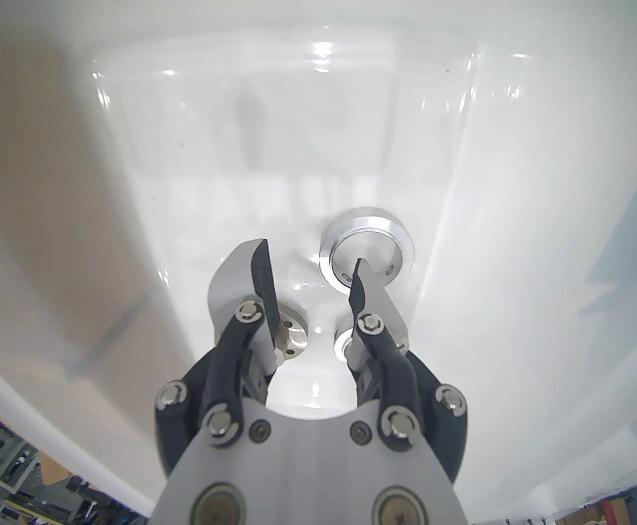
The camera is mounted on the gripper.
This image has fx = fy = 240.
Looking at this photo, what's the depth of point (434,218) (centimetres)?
~12.4 cm
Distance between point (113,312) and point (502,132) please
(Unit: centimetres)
~21.6 cm
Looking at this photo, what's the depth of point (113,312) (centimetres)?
~12.8 cm
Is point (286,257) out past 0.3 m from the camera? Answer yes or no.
no
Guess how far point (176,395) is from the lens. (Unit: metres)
~0.069 m
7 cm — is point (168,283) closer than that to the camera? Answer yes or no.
no
